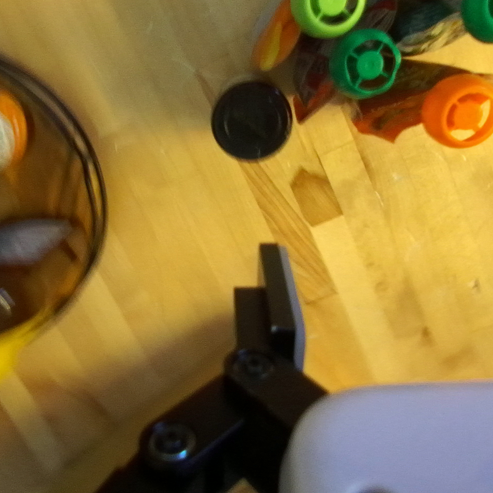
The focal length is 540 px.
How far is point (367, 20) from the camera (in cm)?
28.0
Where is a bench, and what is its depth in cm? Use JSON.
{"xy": [164, 203], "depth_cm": 42.4}
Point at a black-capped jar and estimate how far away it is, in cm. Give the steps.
Location: (252, 120)
Edge pixels: (211, 120), (293, 120)
Size in pixels = 293 − 211 = 82 px
Physical size ≈ 4.5 cm
Depth = focal length × physical size ÷ size in pixels = 540 × 4.5 ÷ 82 = 29.6 cm
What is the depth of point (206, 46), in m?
0.39
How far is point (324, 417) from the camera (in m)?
0.08
